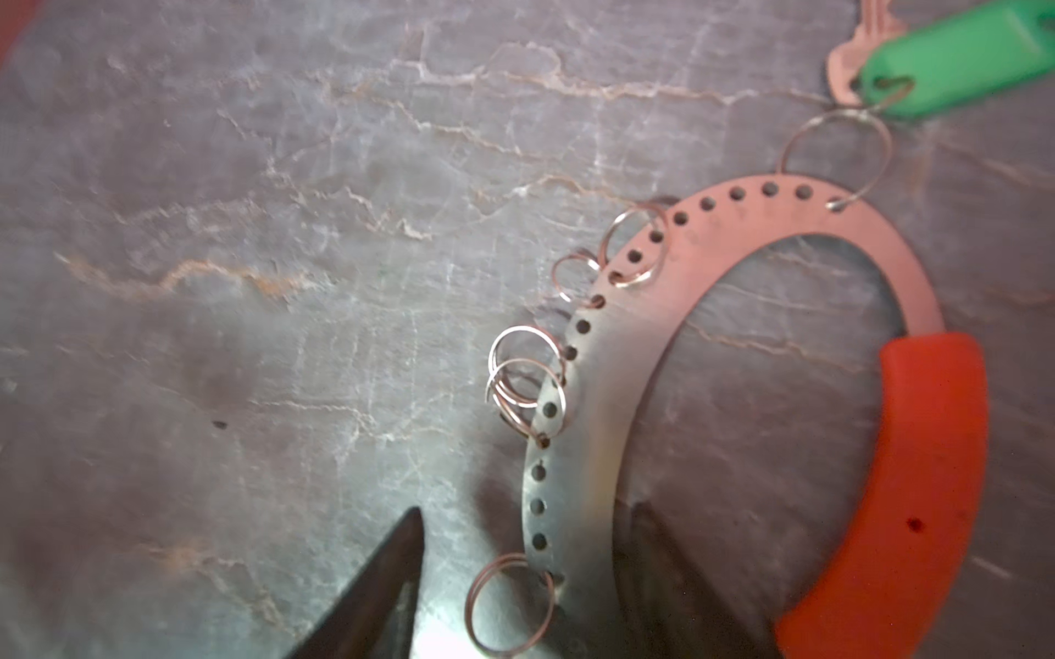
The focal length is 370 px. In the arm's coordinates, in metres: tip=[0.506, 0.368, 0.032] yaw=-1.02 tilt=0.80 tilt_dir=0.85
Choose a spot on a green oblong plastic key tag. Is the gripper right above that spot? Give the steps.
Green oblong plastic key tag: at (959, 56)
Spot straight below the gripper: (529, 521)
Gap right in the image ≈ 0.121 m
Gap up in the image ≈ 0.110 m
Image right, in the arm's axes = (cos(yaw), sin(yaw)) = (cos(-1.02), sin(-1.02)) = (0.523, -0.852)
Image up, in the arm's axes = (-sin(yaw), cos(yaw)) = (0.852, 0.523)
Move = gap right × image right + gap up × image up = 0.121 × (0.523, -0.852) + 0.110 × (0.852, 0.523) = (0.157, -0.046) m
New position = tip + move = (0.506, 0.368) + (0.157, -0.046) = (0.663, 0.322) m
Length of the move = √(0.157² + (-0.046)²) = 0.164 m
Lined up (within 0.02 m)? 0.164 ≥ 0.02, so no
